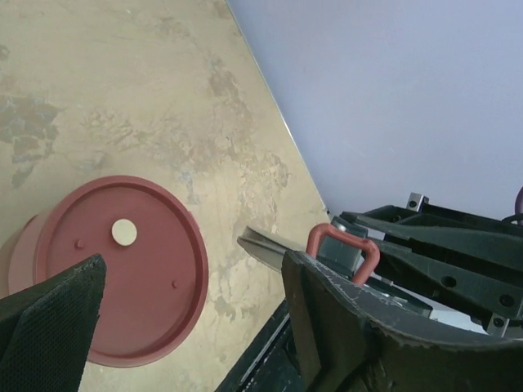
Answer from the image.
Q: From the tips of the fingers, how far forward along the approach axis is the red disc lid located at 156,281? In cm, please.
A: ~6.3 cm
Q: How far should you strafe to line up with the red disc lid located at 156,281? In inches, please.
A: 1.7 in left
